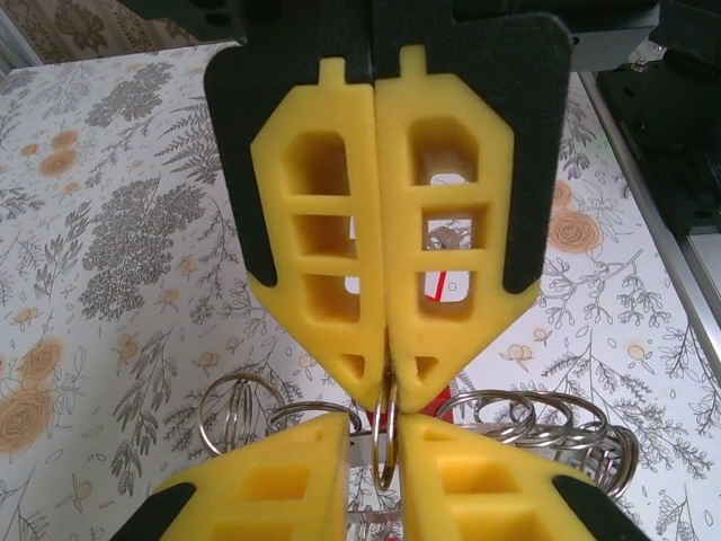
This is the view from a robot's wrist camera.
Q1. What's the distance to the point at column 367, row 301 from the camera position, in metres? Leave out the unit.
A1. 0.076

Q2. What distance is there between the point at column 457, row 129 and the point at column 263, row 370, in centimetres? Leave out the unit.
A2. 25.2

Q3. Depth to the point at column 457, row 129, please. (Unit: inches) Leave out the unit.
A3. 2.5

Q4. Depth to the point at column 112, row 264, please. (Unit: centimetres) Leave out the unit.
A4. 36.0

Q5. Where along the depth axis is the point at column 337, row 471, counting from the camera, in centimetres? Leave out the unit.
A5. 7.3

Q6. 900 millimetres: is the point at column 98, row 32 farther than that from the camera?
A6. No

